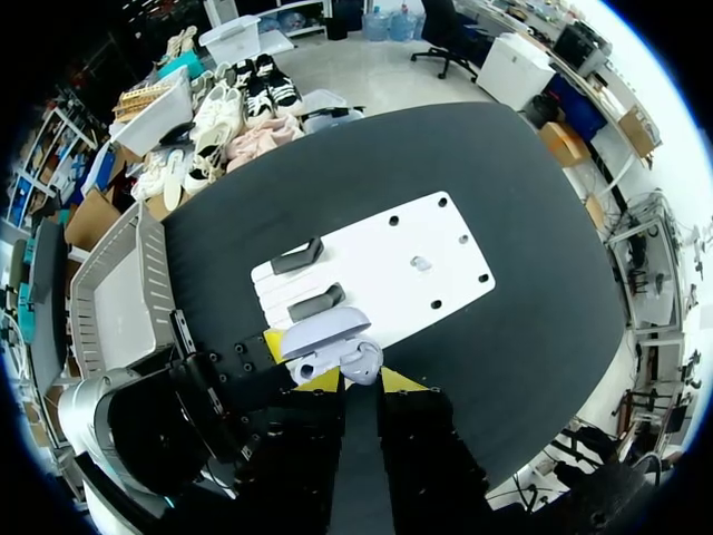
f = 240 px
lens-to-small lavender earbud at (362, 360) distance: 10.5 centimeters
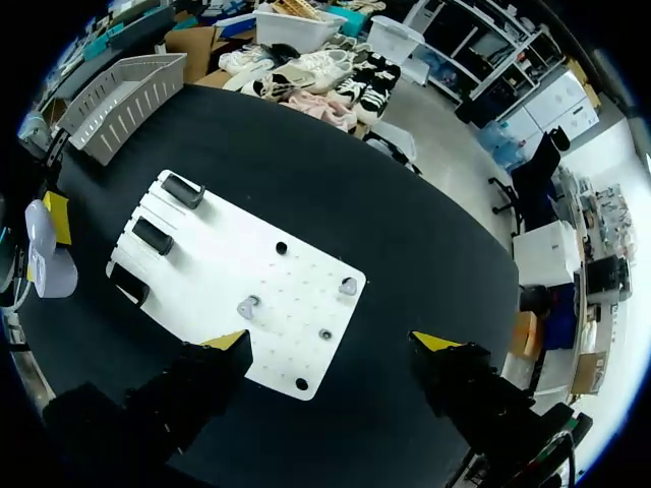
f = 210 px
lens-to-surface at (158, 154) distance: 21.3 centimeters
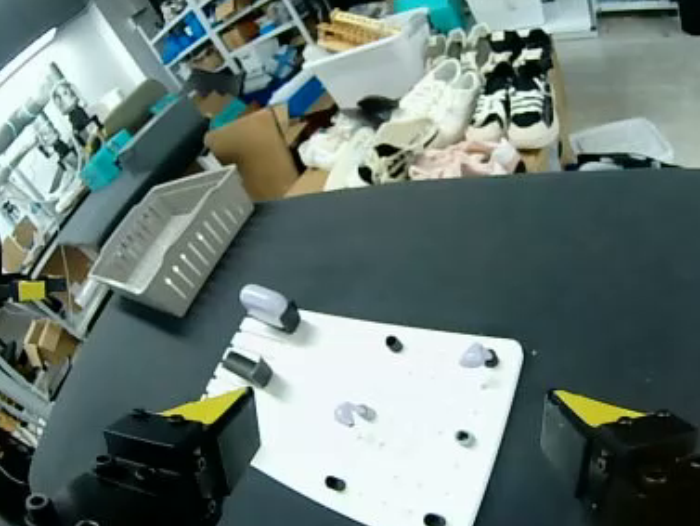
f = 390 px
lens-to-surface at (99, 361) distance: 58.9 centimeters
